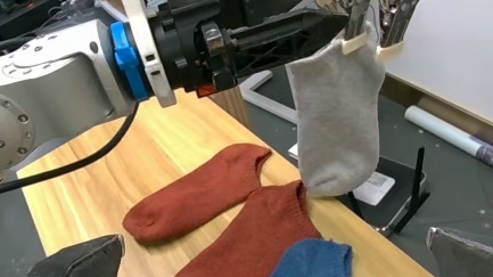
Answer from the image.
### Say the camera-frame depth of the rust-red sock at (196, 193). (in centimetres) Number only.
51.9

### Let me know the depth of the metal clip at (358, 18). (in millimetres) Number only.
294

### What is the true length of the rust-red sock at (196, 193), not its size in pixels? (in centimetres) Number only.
19.1

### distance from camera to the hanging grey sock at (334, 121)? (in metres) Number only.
0.397

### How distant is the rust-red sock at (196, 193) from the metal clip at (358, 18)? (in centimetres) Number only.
28.3

